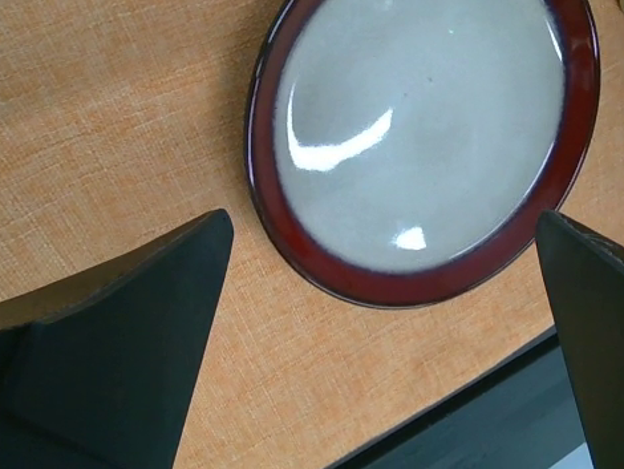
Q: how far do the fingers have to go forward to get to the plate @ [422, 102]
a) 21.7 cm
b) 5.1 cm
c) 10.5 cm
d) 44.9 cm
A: c
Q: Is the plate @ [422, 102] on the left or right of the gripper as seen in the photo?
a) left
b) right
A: b
